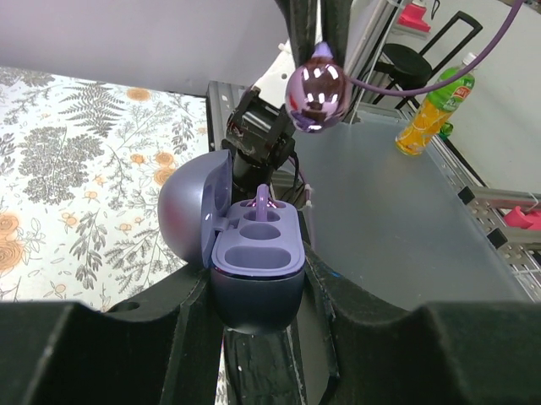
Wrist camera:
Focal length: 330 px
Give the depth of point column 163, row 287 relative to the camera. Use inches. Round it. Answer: 4 inches from the camera.
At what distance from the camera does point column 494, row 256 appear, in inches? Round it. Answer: Around 23 inches.
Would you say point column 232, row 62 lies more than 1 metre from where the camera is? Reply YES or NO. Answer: NO
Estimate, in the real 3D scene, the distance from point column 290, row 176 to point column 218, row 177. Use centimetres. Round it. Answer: My estimate is 47 centimetres.
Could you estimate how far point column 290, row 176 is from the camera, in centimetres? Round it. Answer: The camera is 56 centimetres from point column 290, row 176.
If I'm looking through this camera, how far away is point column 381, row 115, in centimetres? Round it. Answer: It's roughly 82 centimetres from the lens.
